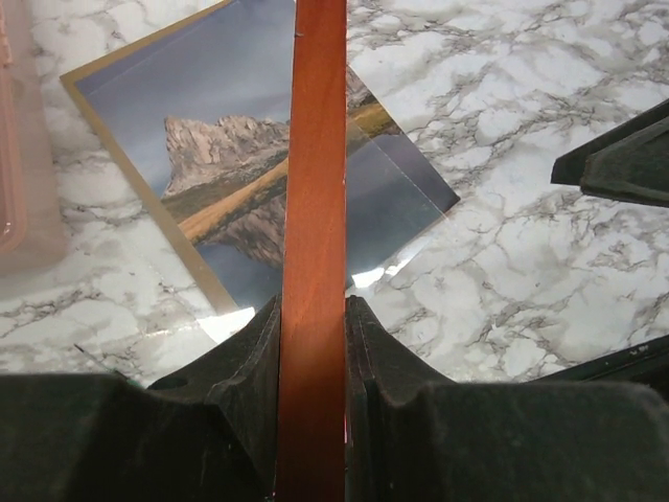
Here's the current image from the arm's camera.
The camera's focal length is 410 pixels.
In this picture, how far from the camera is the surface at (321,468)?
4.4 in
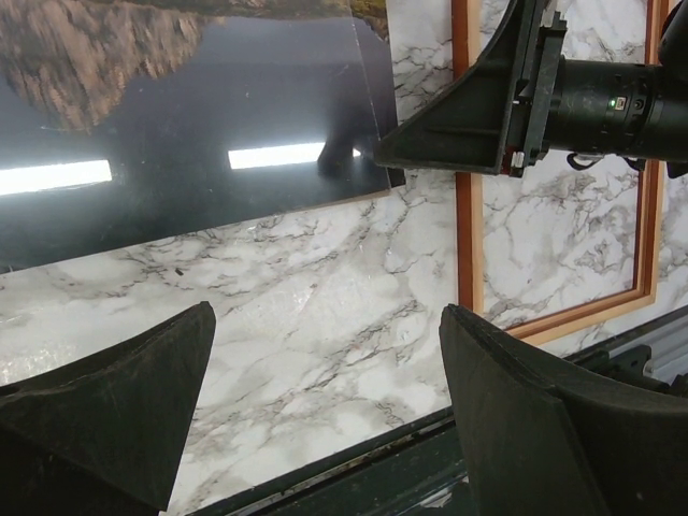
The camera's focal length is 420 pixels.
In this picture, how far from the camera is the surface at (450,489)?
17.0 in
